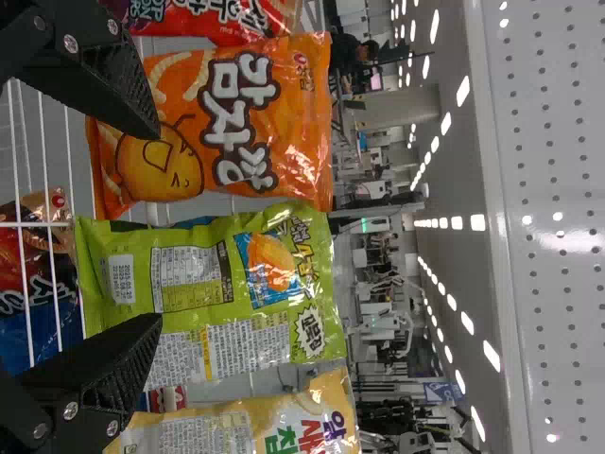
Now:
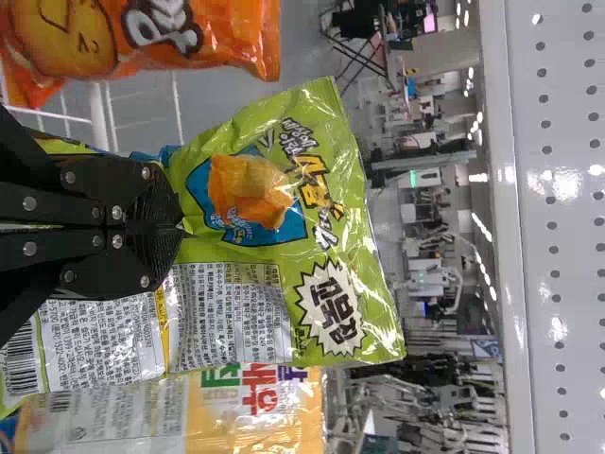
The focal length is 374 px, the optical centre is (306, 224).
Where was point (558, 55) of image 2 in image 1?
[536, 212]
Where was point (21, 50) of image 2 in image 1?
[119, 182]
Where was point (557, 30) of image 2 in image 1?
[535, 196]
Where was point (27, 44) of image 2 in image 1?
[126, 179]
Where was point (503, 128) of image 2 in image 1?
[502, 259]
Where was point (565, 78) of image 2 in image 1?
[542, 228]
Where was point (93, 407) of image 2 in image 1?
out of view
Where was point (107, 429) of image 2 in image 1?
out of view
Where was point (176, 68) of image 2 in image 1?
[244, 196]
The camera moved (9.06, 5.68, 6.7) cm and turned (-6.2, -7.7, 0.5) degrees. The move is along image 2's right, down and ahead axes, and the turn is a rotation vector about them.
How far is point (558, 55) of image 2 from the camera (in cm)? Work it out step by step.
In image 1: (536, 212)
Lens distortion: small
With the camera's turn undone = (536, 212) rotated by (6.2, 7.7, -0.5) degrees = (615, 165)
Shift in y = 165 − 55 = 110 px
Pixels from centre = 165 − 224 = -59 px
Depth = (focal length × move down − pixels from centre × move ahead) / shift = (374 × 5.68 − (-59) × 6.7) / 110 = (2124.32 − (-395.3)) / 110 = 2519.62 / 110 = 22.9 cm
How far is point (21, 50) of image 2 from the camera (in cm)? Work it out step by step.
In image 1: (119, 182)
Lens distortion: small
With the camera's turn undone = (119, 182) rotated by (6.2, 7.7, -0.5) degrees = (175, 145)
Shift in x = 175 − 21 = 154 px
Pixels from centre = 175 − 306 = -131 px
Depth = (focal length × move right − pixels from centre × move ahead) / shift = (374 × 9.06 − (-131) × 6.7) / 154 = (3388.44 − (-877.7)) / 154 = 4266.14 / 154 = 27.7 cm
